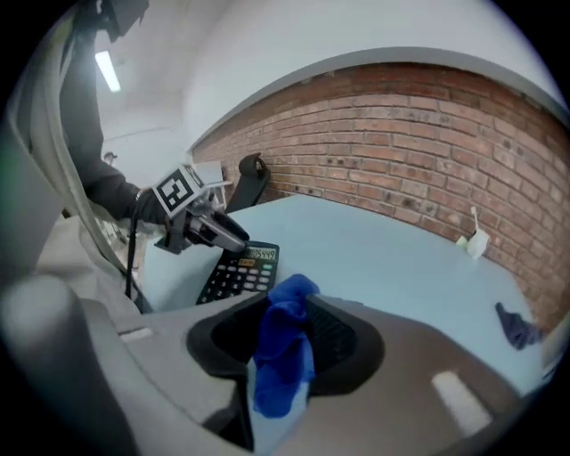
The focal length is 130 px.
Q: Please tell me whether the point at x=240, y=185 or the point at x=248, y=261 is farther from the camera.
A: the point at x=240, y=185
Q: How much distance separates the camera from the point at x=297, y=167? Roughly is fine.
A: around 808 mm
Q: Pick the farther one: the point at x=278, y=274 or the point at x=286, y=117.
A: the point at x=286, y=117
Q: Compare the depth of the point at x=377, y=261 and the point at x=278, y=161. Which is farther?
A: the point at x=278, y=161
